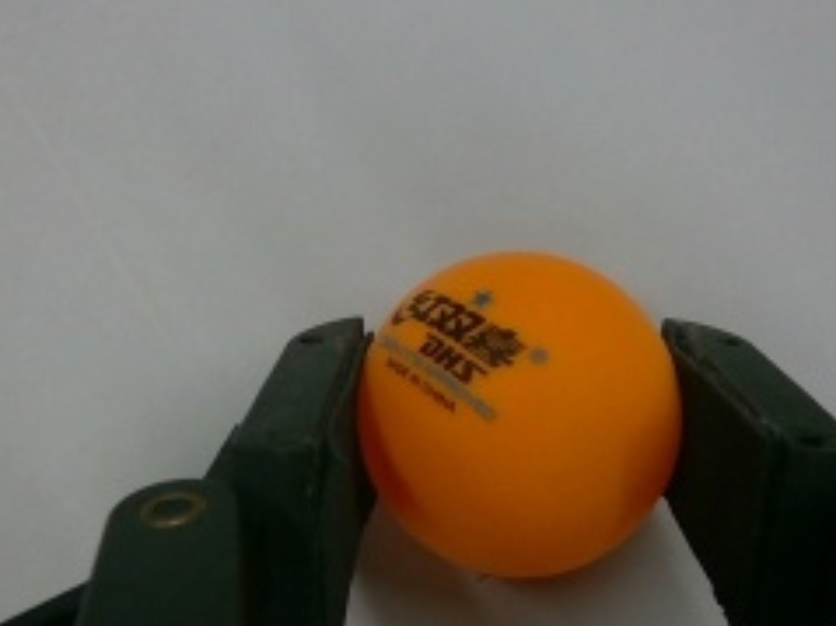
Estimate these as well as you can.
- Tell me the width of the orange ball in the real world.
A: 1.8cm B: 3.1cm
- B
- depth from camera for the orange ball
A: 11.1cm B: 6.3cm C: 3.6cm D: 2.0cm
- B
